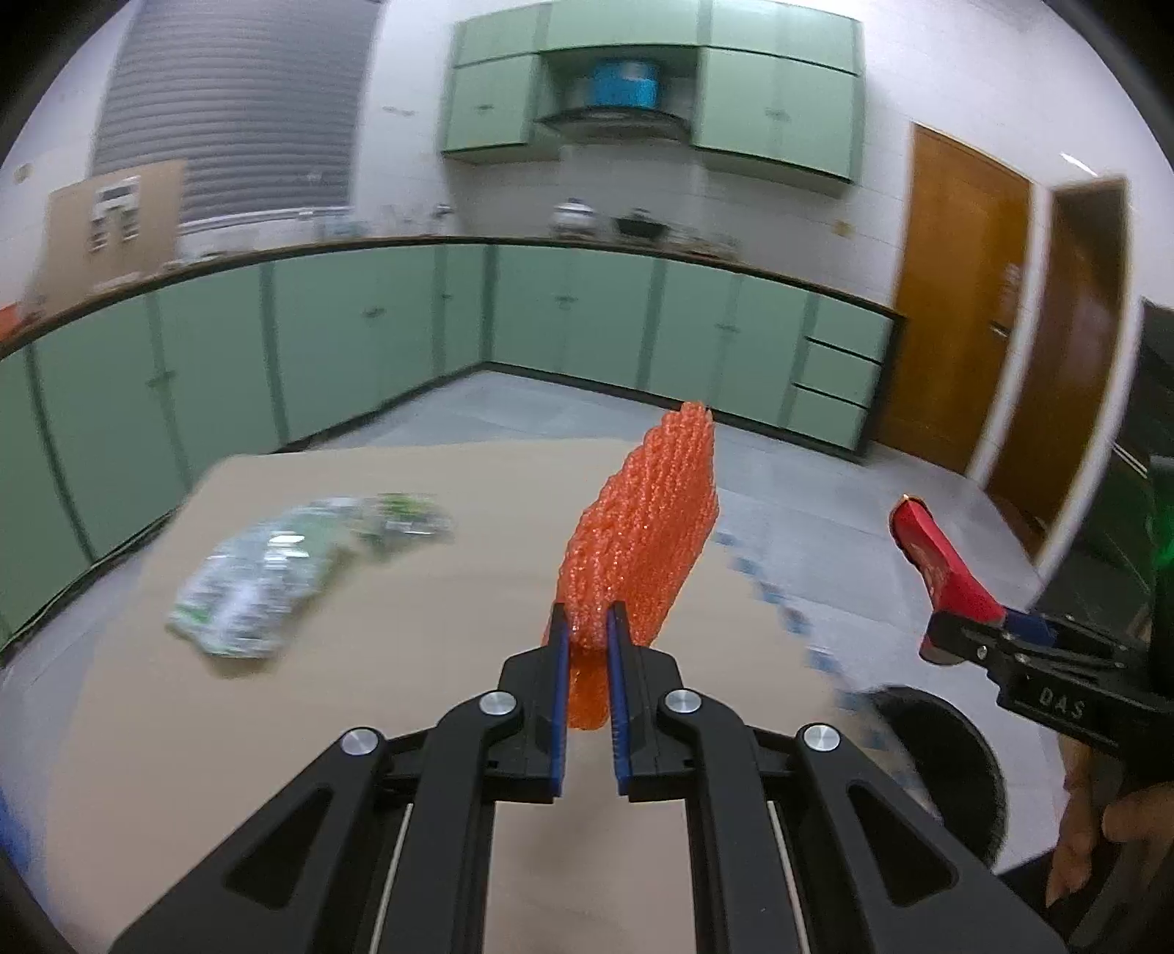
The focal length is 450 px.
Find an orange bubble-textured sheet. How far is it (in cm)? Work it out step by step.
Location: (637, 541)
Edges: (574, 533), (680, 589)
Size in the image = √((680 − 574)² + (589 − 533)²) = 120 px
True size ≈ 4.1 cm
Distance = focal length × true size / size in the image = 450 × 4.1 / 120 = 15.4 cm
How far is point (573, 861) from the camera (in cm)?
15.8
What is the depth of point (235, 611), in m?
0.228
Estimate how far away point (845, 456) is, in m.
1.905
